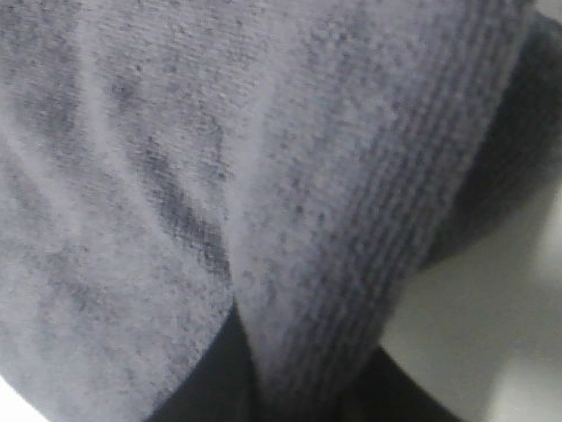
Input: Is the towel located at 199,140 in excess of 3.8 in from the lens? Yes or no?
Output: Yes
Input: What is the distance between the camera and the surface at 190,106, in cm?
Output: 12.2 cm
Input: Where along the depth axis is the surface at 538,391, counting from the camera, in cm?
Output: 10.7 cm
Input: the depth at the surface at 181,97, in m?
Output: 0.123 m
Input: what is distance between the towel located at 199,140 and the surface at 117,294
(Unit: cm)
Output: 5.3 cm
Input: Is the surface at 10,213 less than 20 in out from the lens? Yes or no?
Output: Yes
